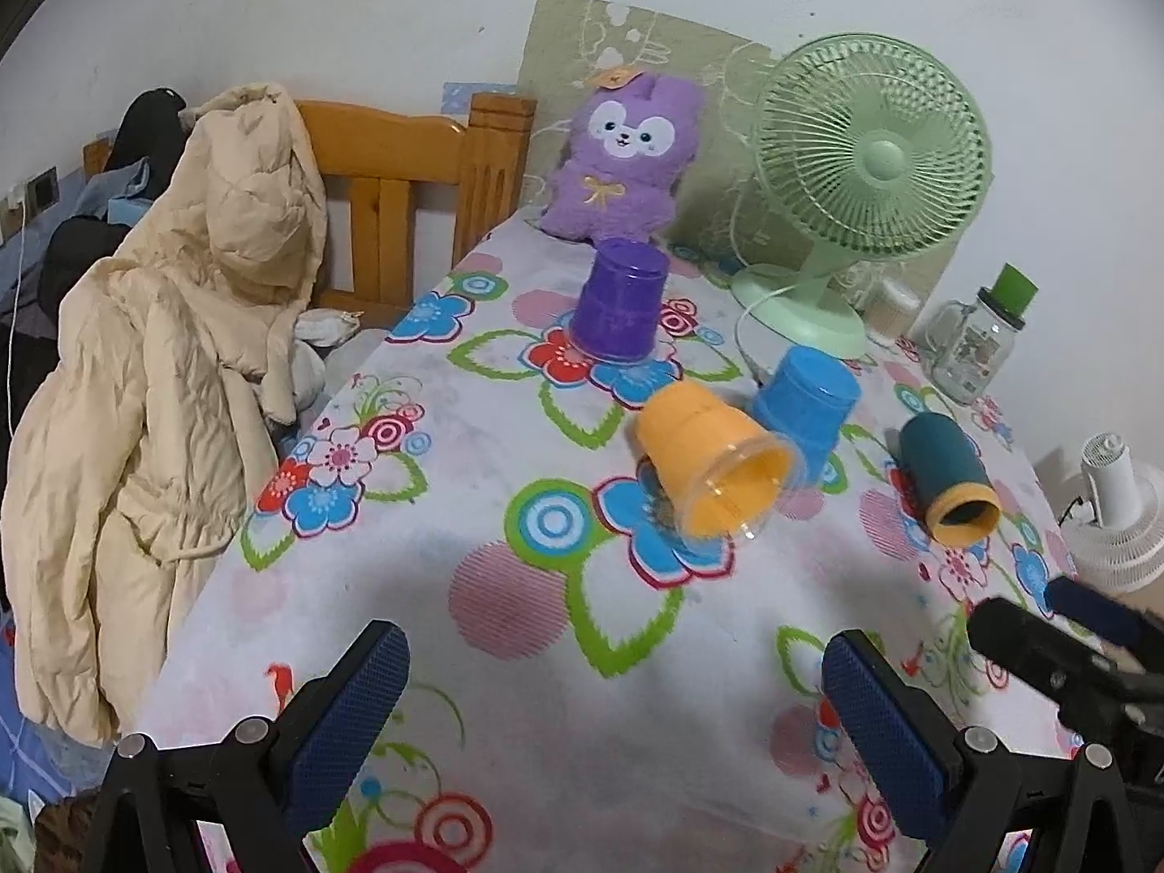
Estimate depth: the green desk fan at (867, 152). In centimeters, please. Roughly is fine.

Approximately 29 centimeters.

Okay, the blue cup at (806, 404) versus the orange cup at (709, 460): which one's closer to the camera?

The orange cup sits closer.

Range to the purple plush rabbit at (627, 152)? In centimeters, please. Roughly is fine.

Its depth is about 43 centimeters.

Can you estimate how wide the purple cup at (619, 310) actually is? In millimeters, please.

Maybe 57 millimeters.

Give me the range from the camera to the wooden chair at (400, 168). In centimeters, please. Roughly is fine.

I'd say 49 centimeters.

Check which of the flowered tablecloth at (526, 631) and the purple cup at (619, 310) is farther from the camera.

The purple cup is more distant.

